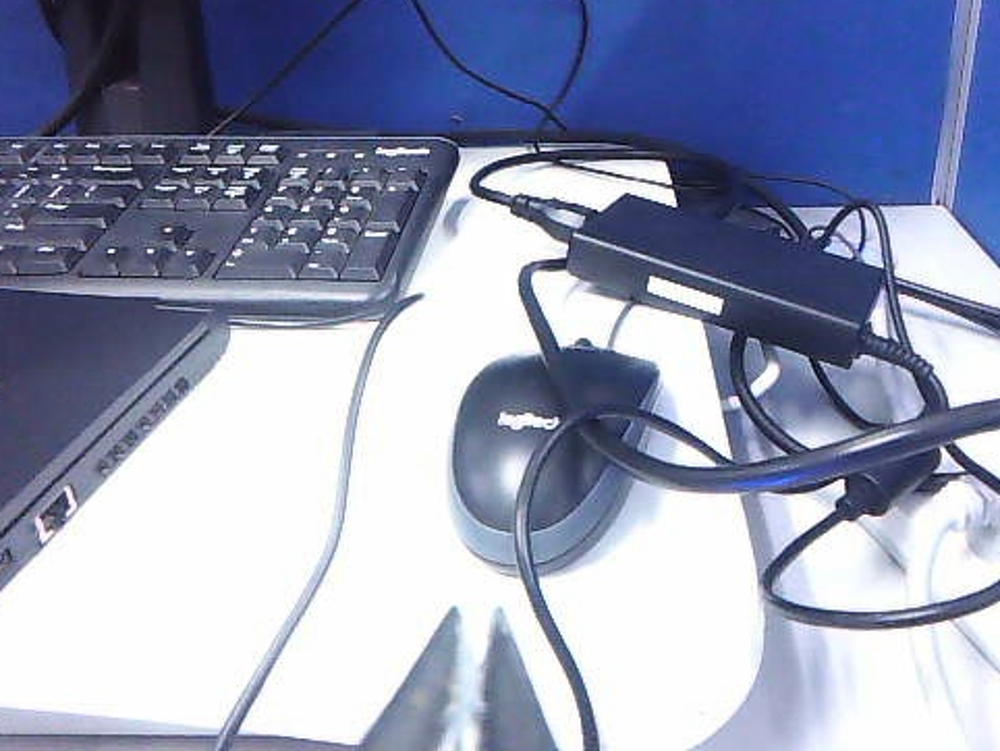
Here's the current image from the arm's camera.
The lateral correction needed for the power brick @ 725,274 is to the right.
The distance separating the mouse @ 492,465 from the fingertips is 0.180 m.
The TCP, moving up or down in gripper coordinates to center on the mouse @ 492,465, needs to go 0.115 m down.
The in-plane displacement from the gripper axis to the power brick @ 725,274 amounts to 0.073 m right and 0.139 m down.
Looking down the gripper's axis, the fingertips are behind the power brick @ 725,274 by 0.279 m.
